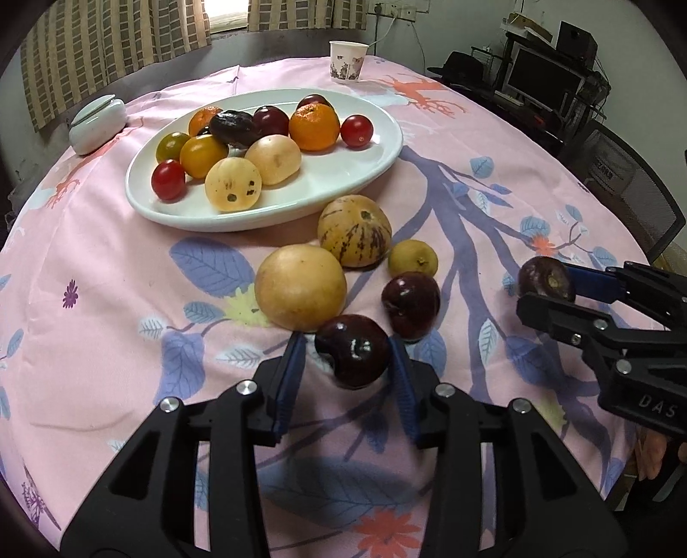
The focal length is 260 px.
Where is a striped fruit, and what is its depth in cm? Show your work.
Pixel: (354, 236)
Opposite edges: (326, 205), (384, 257)
Apparent size = sqrt((384 - 326)^2 + (257 - 205)^2) = 78 px
True size ≈ 4.3 cm
Depth = focal length * true size / apparent size = 260 * 4.3 / 78 = 14.3 cm
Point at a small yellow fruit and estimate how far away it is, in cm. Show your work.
Pixel: (412, 257)
Opposite edges: (387, 258), (438, 258)
Apparent size = 438 - 387 = 51 px
True size ≈ 2.8 cm
Depth = focal length * true size / apparent size = 260 * 2.8 / 51 = 14.3 cm
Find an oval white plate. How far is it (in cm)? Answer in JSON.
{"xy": [257, 223], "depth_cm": 14.7}
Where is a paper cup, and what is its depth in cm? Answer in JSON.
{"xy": [345, 62], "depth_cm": 36.0}
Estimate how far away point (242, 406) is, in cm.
6.7
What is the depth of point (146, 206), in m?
0.15
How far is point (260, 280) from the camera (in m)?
0.12
